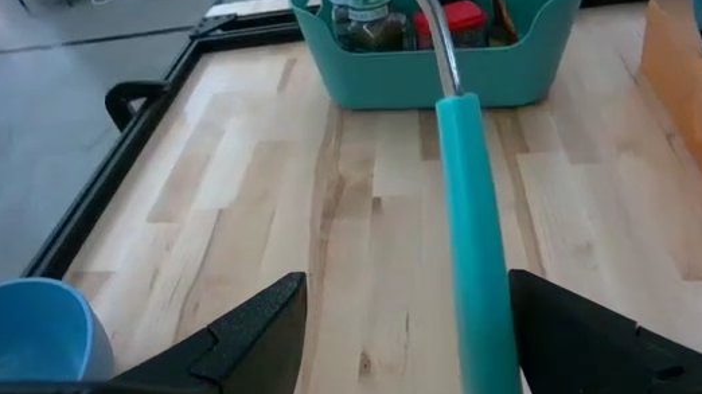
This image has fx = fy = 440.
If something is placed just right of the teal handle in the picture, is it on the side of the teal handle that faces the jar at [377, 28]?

no

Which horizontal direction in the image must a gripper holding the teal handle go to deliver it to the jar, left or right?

left

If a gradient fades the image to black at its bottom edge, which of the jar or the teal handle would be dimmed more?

the teal handle

